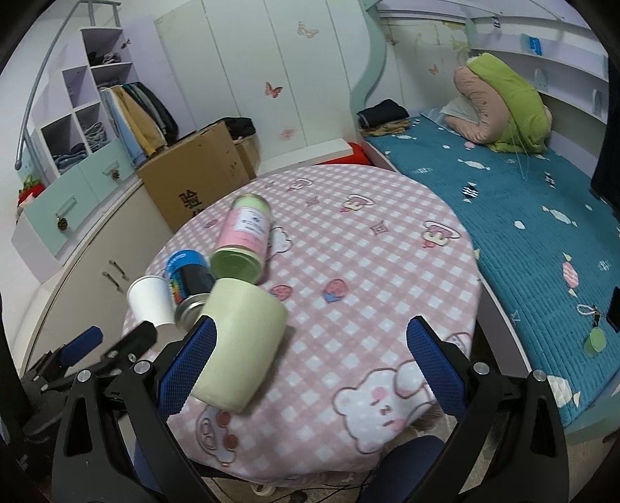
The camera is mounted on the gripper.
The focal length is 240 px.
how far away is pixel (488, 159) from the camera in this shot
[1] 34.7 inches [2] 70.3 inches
[1]
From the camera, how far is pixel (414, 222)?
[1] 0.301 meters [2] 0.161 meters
[1]
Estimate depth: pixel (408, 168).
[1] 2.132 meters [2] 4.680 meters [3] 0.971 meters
[3]
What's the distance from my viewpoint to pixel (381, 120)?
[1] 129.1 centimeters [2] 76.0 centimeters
[1]
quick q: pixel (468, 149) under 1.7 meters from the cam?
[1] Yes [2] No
[1]
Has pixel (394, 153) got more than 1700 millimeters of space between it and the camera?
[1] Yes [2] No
[2]
